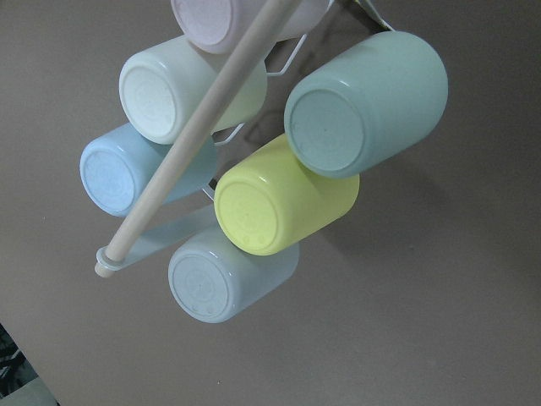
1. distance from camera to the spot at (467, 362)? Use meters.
I'd estimate 0.354 m.
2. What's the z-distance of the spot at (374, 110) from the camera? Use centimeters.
That's 18.8 cm.
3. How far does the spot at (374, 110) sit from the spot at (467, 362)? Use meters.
They're about 0.282 m apart.
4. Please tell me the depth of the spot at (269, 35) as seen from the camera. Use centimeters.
Its depth is about 19.0 cm.
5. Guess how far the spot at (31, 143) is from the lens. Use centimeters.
Roughly 52.4 cm.
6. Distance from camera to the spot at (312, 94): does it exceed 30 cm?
no
